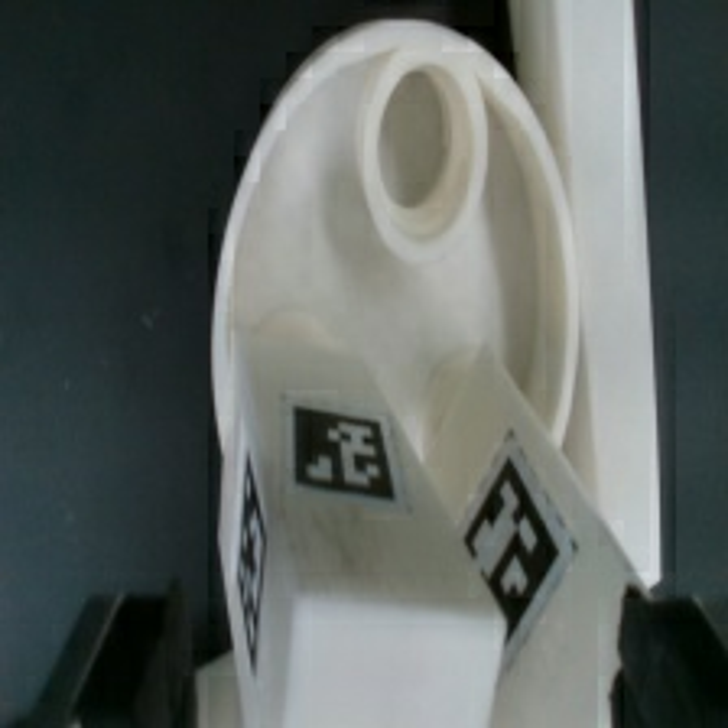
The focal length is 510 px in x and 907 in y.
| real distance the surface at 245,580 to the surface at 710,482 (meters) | 0.181 |
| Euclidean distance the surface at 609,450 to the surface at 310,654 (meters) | 0.111 |
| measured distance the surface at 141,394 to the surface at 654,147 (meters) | 0.173 |
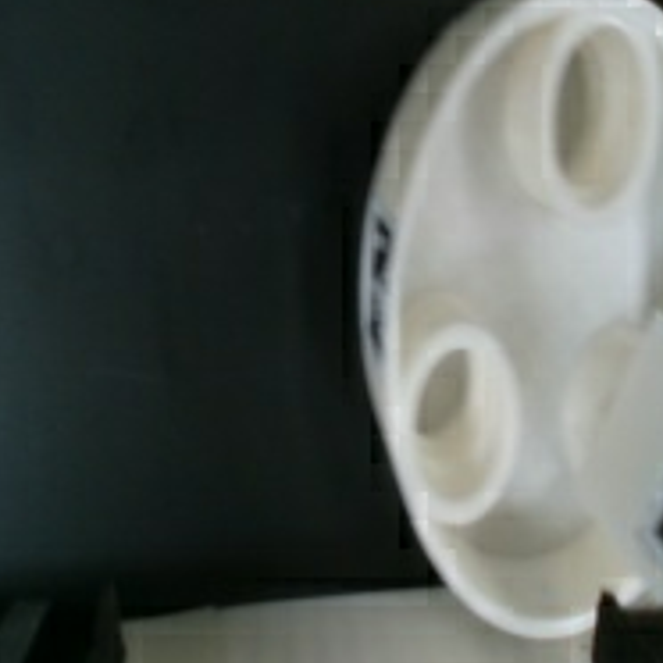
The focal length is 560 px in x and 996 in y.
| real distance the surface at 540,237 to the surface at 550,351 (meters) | 0.020 |
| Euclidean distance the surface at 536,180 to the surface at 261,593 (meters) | 0.109 |
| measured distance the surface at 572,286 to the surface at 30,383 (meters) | 0.161 |
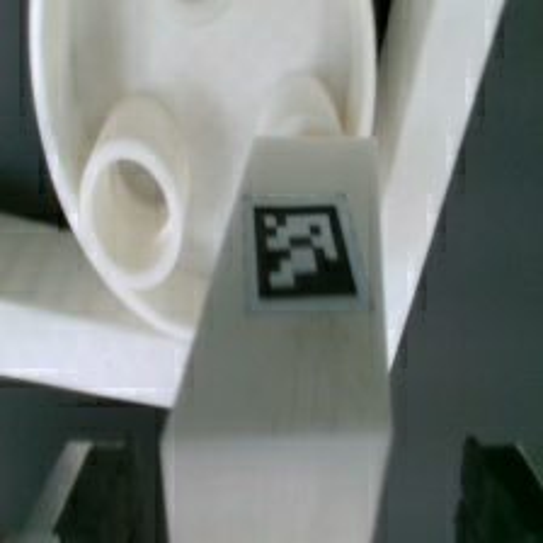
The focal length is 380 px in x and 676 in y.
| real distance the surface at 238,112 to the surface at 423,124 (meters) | 0.064 |
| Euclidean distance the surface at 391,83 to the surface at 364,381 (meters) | 0.083 |
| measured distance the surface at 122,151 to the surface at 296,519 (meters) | 0.088 |
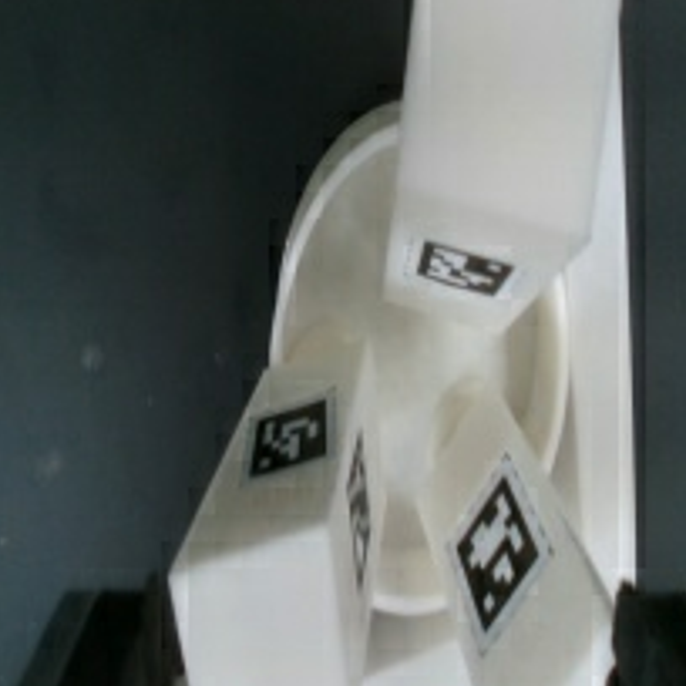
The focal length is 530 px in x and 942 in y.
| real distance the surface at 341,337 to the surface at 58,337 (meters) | 0.106 |
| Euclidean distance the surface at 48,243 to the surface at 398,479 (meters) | 0.139 |
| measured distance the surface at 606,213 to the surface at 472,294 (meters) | 0.064 |
